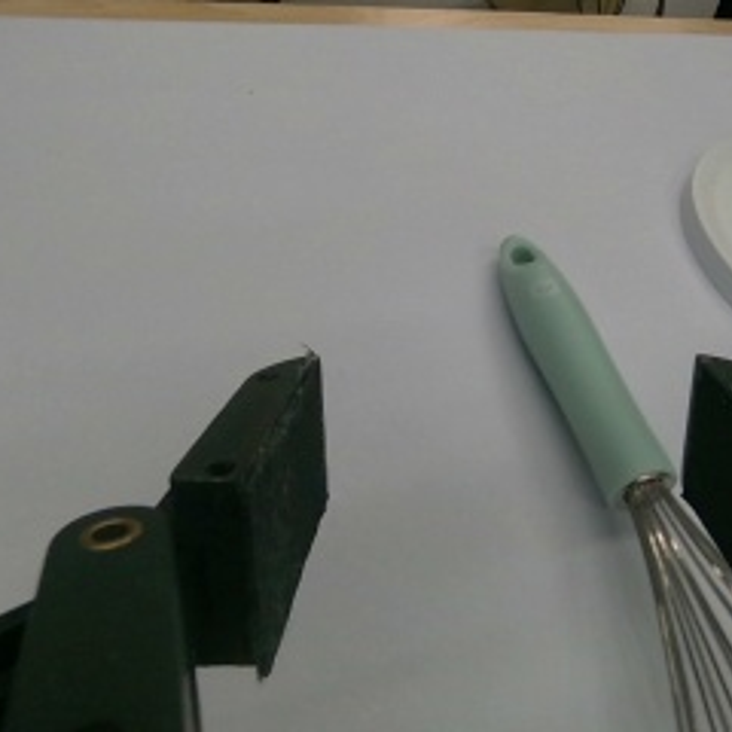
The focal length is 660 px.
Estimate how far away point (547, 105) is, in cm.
37.8
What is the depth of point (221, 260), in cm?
25.2
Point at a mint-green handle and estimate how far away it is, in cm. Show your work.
Location: (581, 370)
Opposite edges: (545, 380), (606, 346)
Size in pixels = √((606 − 545)² + (380 − 346)²) = 70 px
Physical size ≈ 2.3 cm
Distance from the camera = focal length × physical size / size in pixels = 660 × 2.3 / 70 = 21.7 cm
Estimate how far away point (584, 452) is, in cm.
20.8
